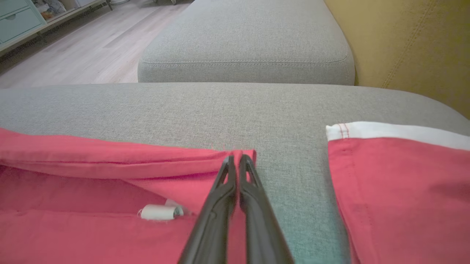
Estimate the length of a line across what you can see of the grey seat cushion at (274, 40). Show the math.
True size ≈ 48.7 cm
Endpoints: (154, 39), (346, 42)
Size in the image = √((346 - 154)² + (42 - 39)²) = 192 px
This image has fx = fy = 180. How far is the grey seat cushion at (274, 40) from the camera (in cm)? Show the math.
Distance = focal length × true size / size in the image = 180 × 48.7 / 192 = 45.7 cm
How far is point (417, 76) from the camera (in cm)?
31.5
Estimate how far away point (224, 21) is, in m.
0.478
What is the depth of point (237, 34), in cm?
43.4
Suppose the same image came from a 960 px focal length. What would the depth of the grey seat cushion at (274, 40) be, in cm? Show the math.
Distance = focal length × true size / size in the image = 960 × 48.7 / 192 = 243.5 cm
